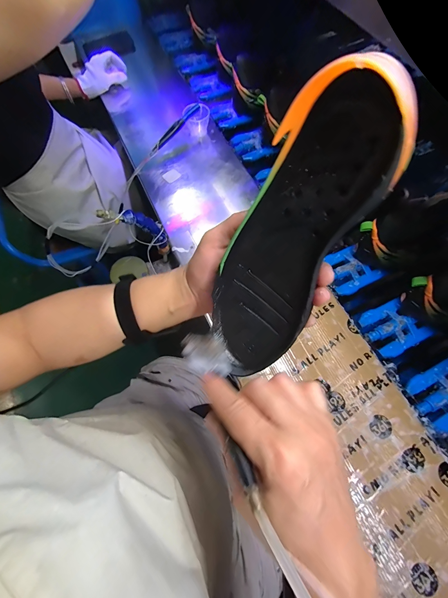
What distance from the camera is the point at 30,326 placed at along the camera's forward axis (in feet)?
1.017

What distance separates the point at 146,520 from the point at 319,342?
1.201 ft

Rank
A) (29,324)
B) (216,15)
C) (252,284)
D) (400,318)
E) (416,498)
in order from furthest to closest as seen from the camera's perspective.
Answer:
1. (216,15)
2. (400,318)
3. (416,498)
4. (29,324)
5. (252,284)

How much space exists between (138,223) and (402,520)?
1.984 feet

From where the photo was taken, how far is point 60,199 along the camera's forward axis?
2.273 ft

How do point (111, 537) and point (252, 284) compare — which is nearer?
point (111, 537)

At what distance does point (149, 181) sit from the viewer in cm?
64.9

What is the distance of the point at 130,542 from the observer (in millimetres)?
187

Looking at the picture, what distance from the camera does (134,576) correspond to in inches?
6.97

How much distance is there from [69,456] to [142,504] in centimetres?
7.2

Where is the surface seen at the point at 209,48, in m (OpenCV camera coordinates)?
(-0.046, -0.788, 0.853)

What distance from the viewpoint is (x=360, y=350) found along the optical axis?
0.473 metres

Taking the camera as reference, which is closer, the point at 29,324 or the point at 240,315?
the point at 240,315

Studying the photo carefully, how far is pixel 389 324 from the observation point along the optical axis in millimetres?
526

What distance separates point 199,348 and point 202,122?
638mm

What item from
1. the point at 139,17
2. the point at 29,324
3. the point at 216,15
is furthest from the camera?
the point at 139,17

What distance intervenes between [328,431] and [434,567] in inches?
14.98

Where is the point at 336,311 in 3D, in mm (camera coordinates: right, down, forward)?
(206, 23, 497)

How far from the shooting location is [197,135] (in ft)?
2.317

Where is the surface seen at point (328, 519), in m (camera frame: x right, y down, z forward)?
(0.062, 0.130, 0.161)

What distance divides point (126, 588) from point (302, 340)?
1.261 ft

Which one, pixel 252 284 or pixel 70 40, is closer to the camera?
pixel 252 284

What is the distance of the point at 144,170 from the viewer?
0.655 meters
